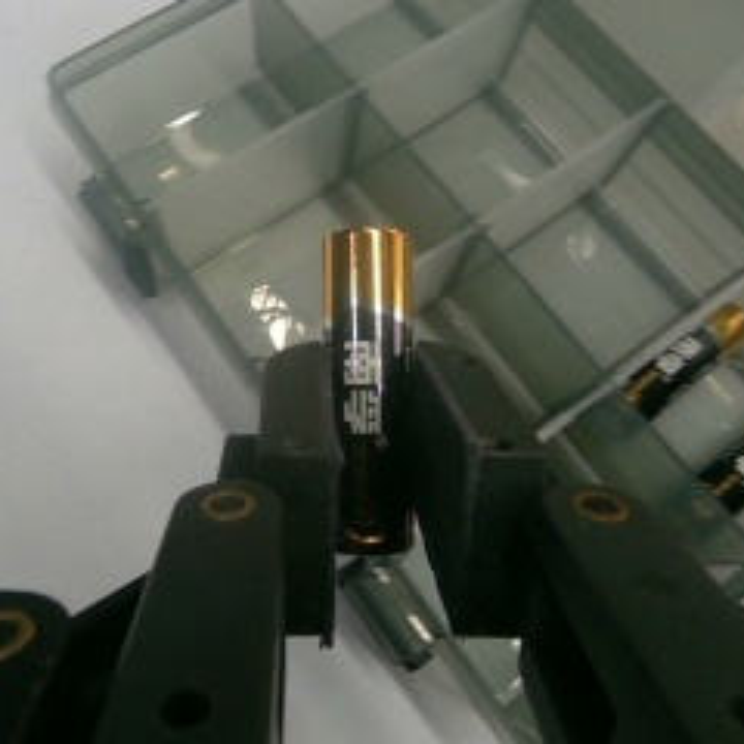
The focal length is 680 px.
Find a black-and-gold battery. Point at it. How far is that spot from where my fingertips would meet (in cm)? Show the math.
Where the fingertips would meet: pixel (359, 410), depth: about 11.2 cm
Black-and-gold battery: pixel (367, 252), depth: about 9.0 cm
Forward = object depth - fingertip depth = 9.0 - 11.2 = -2.2 cm
Right of the fingertips: about -0.1 cm
Down from the fingertips: about -2.2 cm
Total distance = sqrt(forward^2 + right^2 + down^2) = sqrt((-2.2)^2 + (-0.1)^2 + (-2.2)^2) = 3.1 cm
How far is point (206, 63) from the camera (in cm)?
20.1
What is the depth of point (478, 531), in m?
0.070
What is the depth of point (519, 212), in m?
0.173
